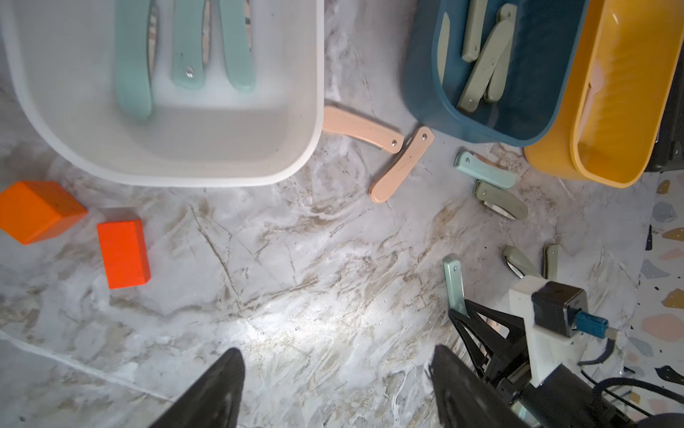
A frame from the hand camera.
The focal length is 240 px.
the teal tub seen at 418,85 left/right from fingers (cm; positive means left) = -7.4
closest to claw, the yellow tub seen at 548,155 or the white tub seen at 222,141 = white tub
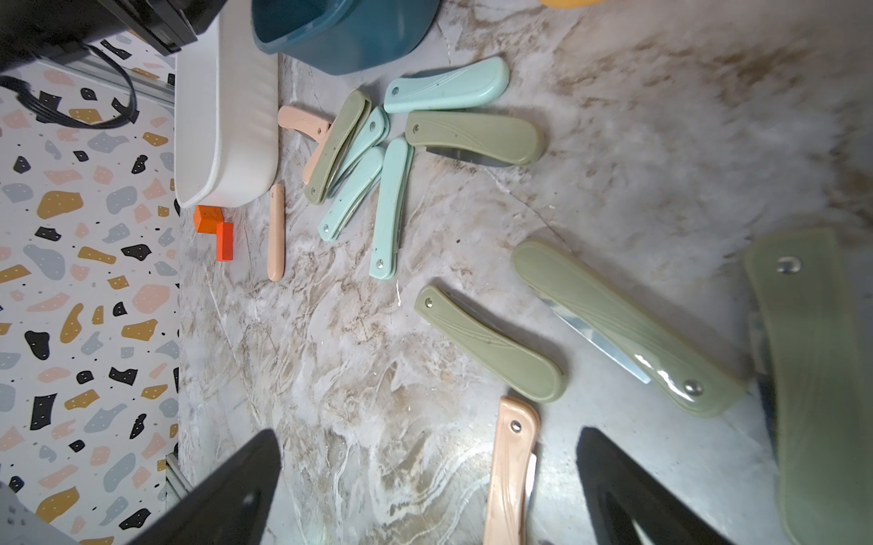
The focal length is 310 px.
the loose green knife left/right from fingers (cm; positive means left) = -3.2
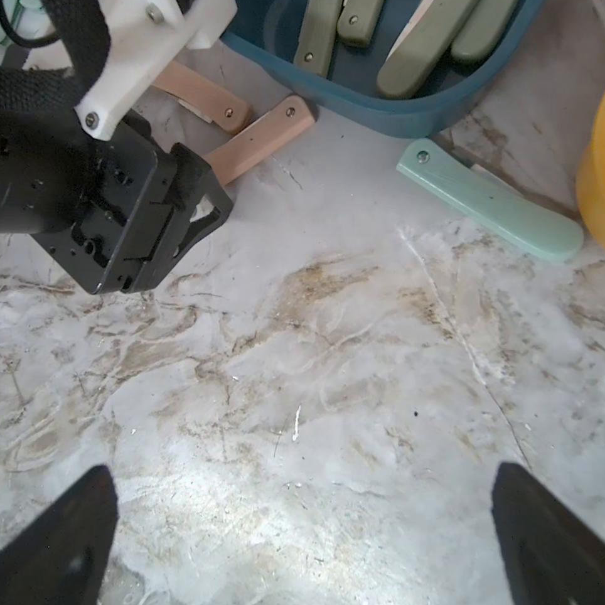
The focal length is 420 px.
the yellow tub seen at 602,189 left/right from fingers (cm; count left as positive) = -10.5
